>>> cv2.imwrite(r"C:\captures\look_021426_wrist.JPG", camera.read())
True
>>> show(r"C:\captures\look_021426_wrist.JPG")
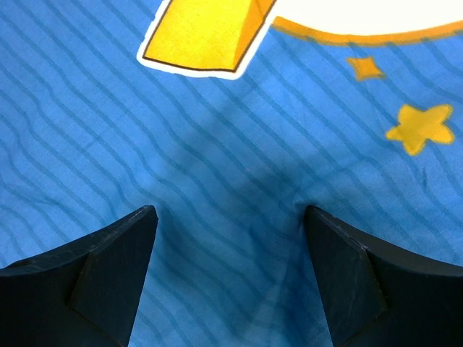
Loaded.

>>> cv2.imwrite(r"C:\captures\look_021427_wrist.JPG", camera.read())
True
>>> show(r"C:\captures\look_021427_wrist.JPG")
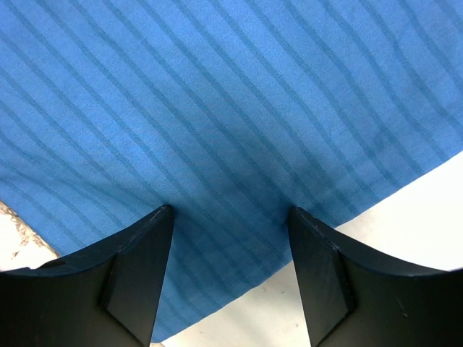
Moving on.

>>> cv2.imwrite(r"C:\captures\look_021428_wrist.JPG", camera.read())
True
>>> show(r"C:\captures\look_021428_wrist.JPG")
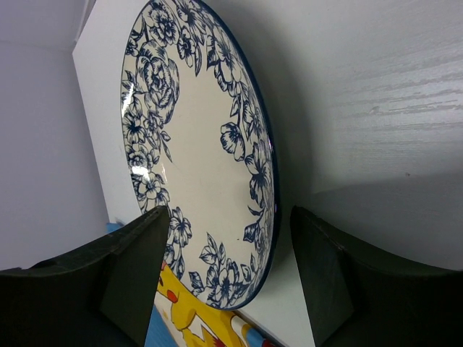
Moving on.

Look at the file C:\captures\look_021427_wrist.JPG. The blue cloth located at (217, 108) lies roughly 53 millimetres from the fingertips.
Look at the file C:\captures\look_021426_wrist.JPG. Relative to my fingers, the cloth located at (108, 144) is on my left.
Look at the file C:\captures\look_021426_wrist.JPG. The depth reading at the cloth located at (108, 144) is 152 millimetres.
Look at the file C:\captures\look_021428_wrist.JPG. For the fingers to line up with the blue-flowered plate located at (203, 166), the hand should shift 19 millimetres to the left.
